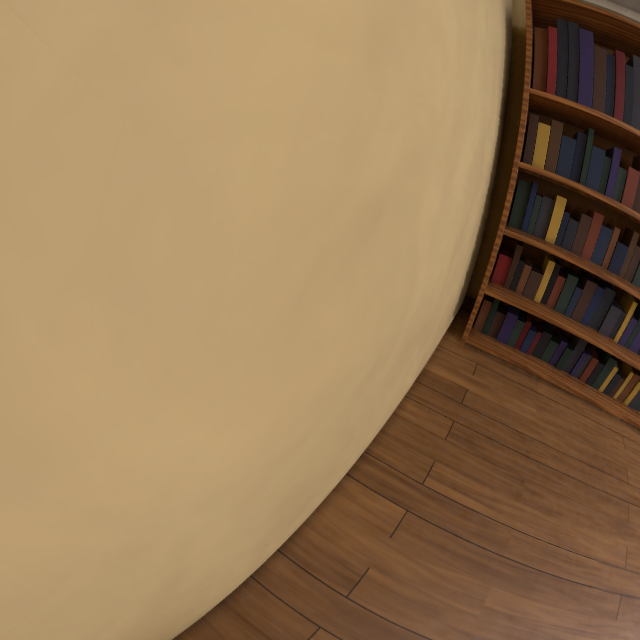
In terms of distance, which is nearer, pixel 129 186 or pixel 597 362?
pixel 129 186

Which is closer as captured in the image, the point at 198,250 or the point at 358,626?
the point at 198,250

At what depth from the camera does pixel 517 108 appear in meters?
1.278

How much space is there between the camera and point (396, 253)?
0.491 metres

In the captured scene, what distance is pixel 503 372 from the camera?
4.955 ft

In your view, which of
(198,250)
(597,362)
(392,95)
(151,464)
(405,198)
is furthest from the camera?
(597,362)

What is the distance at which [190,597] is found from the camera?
38.2 centimetres

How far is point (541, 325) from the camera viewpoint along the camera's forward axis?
155.1cm

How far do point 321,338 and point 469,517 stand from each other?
1010 millimetres

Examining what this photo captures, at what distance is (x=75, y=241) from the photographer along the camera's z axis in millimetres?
112

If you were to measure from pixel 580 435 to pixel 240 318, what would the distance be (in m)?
1.846

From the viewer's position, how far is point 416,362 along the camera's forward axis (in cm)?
121.1

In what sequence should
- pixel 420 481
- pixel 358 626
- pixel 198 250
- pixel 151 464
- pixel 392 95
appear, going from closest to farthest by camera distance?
pixel 198 250, pixel 151 464, pixel 392 95, pixel 358 626, pixel 420 481

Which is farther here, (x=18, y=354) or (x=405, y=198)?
(x=405, y=198)

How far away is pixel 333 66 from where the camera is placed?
0.639 feet

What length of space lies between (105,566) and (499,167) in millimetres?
2449

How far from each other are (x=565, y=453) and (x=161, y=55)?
71.19 inches

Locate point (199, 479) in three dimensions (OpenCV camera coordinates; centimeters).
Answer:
(-13.8, 18.2, 28.0)

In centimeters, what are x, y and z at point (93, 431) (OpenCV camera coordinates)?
(-16.3, 8.0, 15.5)

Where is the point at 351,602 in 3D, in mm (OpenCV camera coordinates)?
(96, 862, 589)

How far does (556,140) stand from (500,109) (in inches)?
13.69

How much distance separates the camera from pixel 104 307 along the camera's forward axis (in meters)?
0.141

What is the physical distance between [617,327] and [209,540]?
2130 mm
